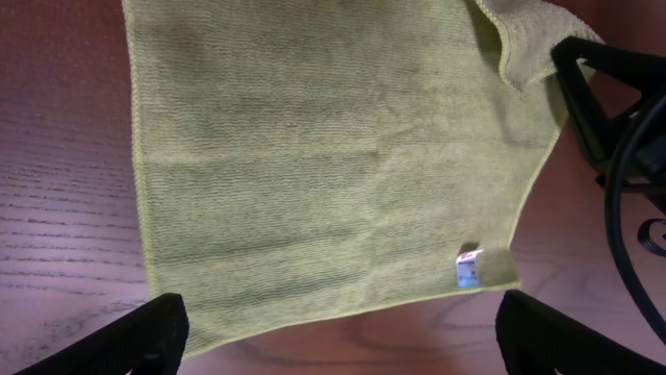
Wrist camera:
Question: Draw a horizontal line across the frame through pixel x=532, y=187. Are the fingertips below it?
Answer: Yes

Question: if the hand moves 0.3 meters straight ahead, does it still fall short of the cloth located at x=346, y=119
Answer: No

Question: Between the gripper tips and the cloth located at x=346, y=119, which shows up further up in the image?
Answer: The cloth located at x=346, y=119

